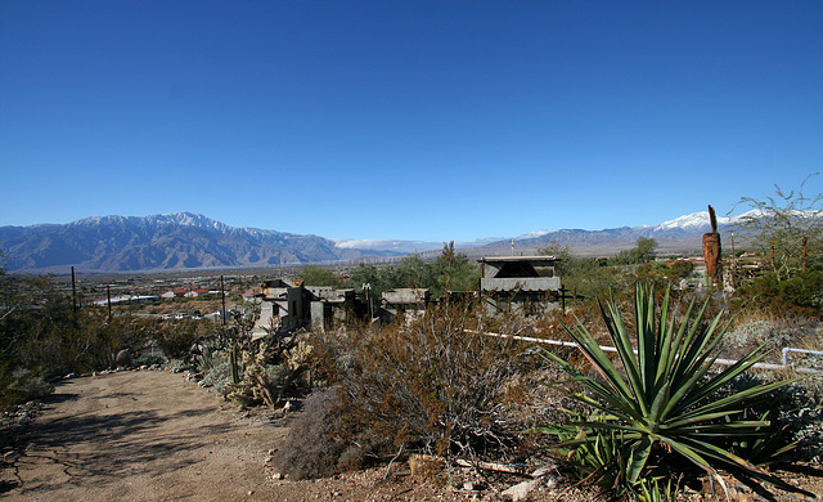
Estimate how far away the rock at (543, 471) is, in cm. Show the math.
Edge pixels: (530, 475), (556, 465)
True size ≈ 25.8 cm
Size in pixels = sqrt((556 - 530)^2 + (475 - 465)^2) = 28 px
Focal length ≈ 410 px
Depth = focal length * true size / size in pixels = 410 * 25.8 / 28 = 377.8 cm
